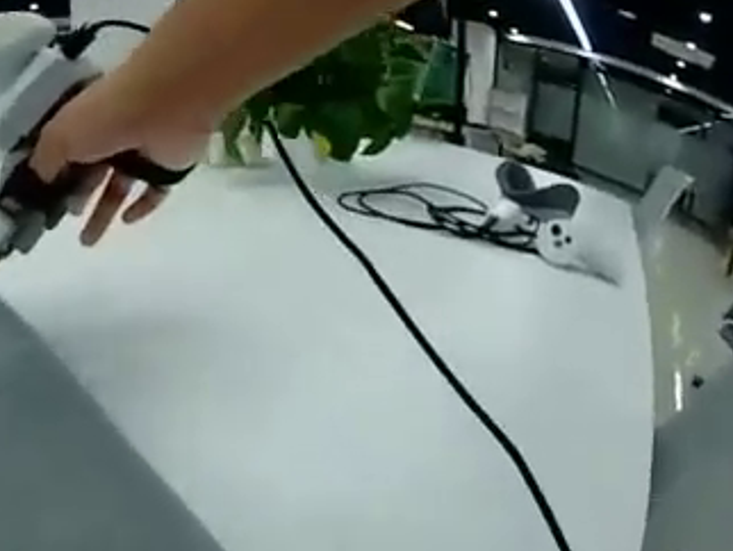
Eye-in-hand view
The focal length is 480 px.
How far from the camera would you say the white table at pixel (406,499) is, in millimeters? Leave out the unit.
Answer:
220
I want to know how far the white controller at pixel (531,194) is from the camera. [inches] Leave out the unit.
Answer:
30.6
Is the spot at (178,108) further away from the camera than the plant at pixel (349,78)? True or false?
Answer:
false
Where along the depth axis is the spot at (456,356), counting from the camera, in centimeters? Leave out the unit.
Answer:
36.0
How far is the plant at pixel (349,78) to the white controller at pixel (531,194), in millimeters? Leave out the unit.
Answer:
343
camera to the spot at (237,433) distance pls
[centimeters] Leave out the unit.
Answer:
23.8
